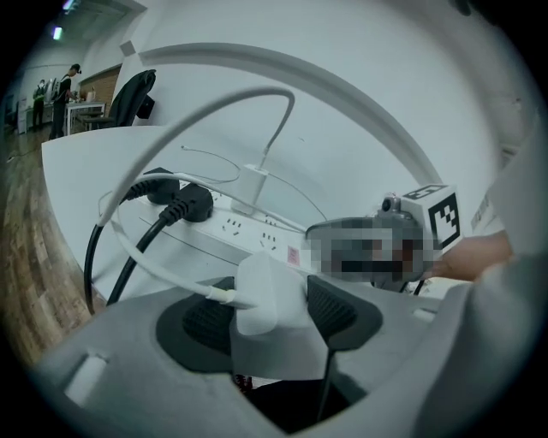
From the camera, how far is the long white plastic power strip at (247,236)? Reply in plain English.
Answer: I'd say 13.4 centimeters.
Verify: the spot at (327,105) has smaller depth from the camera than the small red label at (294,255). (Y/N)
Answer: N
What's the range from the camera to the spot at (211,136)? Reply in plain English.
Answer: About 68.3 centimeters from the camera.
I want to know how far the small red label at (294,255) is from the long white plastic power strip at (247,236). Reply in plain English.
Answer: The distance is about 5.7 centimeters.
